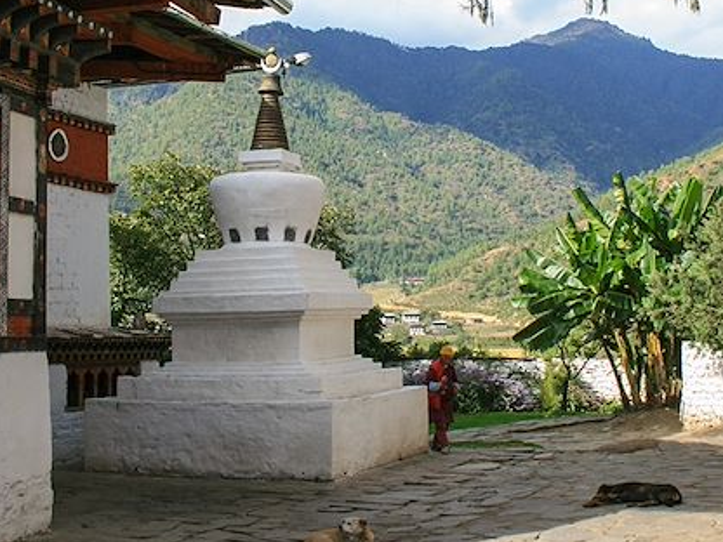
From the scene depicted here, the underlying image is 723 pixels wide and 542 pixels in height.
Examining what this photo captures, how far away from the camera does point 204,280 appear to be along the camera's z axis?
12.5 meters

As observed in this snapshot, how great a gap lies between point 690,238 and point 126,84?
839cm

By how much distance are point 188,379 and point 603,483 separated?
13.5ft

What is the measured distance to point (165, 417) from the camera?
468 inches

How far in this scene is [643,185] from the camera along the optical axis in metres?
19.4

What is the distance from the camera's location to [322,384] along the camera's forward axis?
1173 centimetres

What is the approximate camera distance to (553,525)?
8627 mm

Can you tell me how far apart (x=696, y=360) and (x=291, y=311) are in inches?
242

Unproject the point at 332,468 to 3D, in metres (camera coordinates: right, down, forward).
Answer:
(-0.25, 1.79, 11.25)

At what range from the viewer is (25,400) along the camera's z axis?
8.73m

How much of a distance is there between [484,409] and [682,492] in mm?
13258

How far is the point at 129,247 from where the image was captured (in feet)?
92.9

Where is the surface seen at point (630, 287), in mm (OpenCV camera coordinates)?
(4011, 249, 18166)

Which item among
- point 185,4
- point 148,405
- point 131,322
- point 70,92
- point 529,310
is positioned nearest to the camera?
point 185,4

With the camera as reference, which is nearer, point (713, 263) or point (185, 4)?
point (185, 4)

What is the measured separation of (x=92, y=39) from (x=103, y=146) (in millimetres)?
5927

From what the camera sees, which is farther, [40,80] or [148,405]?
[148,405]

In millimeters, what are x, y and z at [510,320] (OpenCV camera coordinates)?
(6298, 2096, 51826)

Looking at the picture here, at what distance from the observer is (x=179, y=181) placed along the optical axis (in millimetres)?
29529

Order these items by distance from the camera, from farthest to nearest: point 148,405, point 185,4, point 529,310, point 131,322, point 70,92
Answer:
1. point 131,322
2. point 529,310
3. point 70,92
4. point 148,405
5. point 185,4

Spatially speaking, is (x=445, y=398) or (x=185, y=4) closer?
(x=185, y=4)

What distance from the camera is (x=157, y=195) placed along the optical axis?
2950 cm

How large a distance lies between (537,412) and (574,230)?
4.29m
